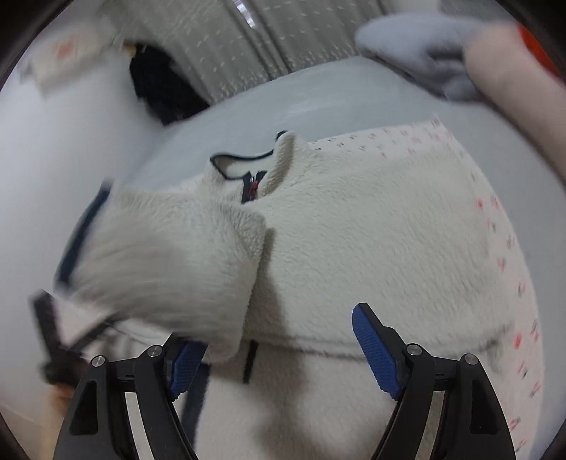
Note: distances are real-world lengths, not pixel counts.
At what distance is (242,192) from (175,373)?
11.39 inches

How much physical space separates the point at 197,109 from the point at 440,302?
97.01 inches

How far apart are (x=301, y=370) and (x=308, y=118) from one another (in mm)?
502

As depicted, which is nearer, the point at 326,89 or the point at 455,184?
the point at 455,184

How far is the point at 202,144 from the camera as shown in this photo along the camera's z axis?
66.5 cm

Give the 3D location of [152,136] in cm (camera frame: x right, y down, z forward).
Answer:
(-135.4, -115.5, 173.4)

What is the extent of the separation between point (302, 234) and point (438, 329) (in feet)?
0.491

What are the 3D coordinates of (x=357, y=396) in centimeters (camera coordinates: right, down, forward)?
(5.0, 10.2, 12.2)

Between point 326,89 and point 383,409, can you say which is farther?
point 326,89

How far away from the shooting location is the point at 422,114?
0.987 ft

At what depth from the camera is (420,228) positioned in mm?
162

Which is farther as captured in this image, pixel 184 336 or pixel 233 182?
pixel 233 182

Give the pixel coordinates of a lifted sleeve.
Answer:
[170, 265]

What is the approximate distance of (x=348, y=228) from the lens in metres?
0.198

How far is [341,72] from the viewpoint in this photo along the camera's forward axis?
2.091 ft

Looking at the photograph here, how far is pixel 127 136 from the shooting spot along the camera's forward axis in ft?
4.776

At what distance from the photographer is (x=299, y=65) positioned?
1.477 m

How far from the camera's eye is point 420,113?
0.305 metres
